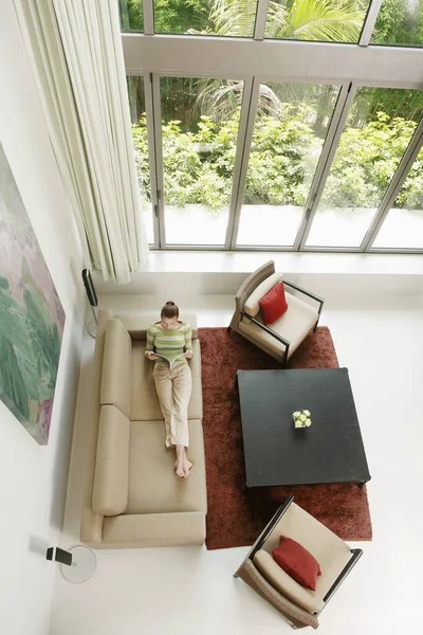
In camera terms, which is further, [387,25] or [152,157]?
[152,157]

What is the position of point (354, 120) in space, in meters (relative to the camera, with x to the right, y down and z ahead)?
(1.28, -1.77, 4.07)

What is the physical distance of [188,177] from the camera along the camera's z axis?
452 centimetres

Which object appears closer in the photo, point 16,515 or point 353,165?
point 16,515

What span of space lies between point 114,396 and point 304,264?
9.01 ft

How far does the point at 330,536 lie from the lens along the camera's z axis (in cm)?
357

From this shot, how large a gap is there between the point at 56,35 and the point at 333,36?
6.79 feet

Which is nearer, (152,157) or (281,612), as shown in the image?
(281,612)

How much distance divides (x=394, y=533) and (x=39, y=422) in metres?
3.14

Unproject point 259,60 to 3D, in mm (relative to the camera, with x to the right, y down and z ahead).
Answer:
(379, -2020, 3574)

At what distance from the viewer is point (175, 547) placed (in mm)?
3764

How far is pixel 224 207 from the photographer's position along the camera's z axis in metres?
4.90

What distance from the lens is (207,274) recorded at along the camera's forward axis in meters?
5.03

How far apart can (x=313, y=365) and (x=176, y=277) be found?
5.79ft

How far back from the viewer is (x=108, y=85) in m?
3.35

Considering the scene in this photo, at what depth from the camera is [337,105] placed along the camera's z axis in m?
3.94

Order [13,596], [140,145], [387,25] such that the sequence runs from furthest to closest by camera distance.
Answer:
[140,145]
[387,25]
[13,596]

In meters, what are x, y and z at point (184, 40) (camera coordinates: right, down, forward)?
(-0.20, -2.10, 3.44)

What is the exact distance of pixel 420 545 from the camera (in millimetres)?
3910

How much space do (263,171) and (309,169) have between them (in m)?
0.46

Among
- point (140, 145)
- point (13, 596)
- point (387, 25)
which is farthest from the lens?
point (140, 145)

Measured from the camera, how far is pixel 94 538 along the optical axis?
3174mm

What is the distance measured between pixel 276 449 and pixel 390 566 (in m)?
1.34
